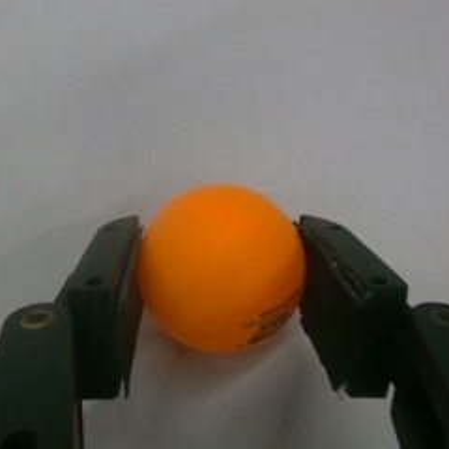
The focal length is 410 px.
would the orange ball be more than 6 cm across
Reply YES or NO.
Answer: NO.
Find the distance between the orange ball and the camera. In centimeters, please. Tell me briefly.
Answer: 7.3 cm.
